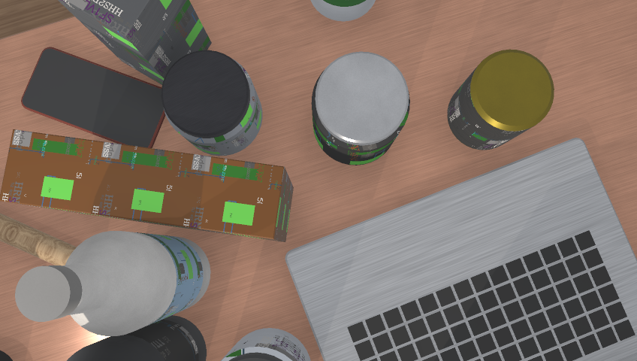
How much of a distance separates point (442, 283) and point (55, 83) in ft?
1.477

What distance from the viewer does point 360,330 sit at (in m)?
0.616

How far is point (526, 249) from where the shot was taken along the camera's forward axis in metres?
0.625

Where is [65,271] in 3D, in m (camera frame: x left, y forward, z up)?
(0.141, 0.345, -0.050)

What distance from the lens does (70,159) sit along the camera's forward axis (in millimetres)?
485

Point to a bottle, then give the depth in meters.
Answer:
(117, 283), 0.406 meters

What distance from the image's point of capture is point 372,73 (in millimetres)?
536

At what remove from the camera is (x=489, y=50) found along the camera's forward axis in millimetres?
661

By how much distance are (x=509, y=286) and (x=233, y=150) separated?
309 mm

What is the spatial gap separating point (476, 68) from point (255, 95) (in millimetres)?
202

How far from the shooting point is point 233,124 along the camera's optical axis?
55.2 cm

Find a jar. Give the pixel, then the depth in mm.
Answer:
(359,107), 533 mm

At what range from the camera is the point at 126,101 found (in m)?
0.648

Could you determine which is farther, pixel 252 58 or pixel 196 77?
pixel 252 58

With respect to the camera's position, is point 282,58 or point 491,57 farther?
point 282,58

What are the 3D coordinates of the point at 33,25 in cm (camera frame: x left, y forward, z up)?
(68.4, 148.9, 37.2)

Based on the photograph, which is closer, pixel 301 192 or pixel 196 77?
pixel 196 77

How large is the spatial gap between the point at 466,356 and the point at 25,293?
0.426 metres

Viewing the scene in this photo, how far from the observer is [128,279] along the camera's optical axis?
1.363 ft
